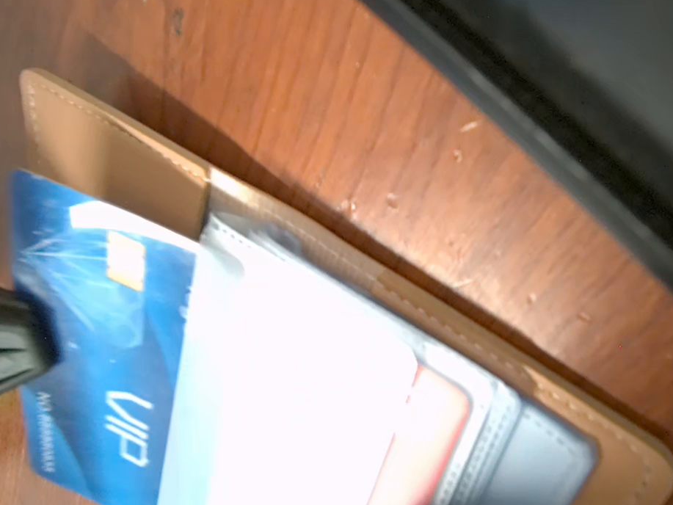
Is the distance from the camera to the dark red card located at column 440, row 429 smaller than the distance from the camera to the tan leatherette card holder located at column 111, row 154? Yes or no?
Yes
